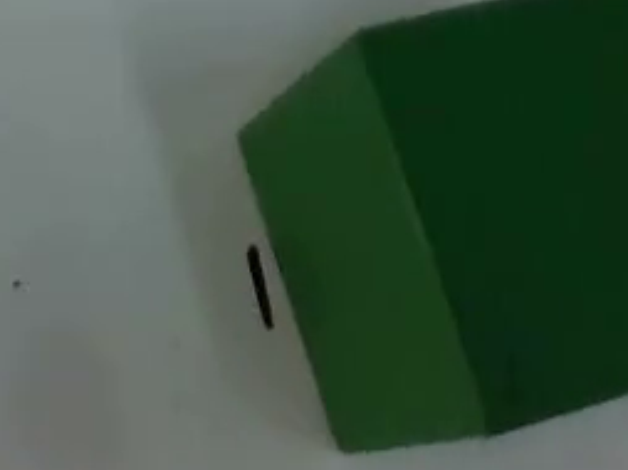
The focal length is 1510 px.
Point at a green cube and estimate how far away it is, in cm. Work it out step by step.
Location: (532, 216)
Edges: (467, 6), (592, 402)
Apparent size = √((592 - 467)² + (402 - 6)²) = 415 px
Actual size ≈ 4.9 cm
Depth = focal length × actual size / apparent size = 1510 × 4.9 / 415 = 17.8 cm
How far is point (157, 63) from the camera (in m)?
0.231
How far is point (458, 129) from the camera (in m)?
0.179
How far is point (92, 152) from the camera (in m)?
0.225
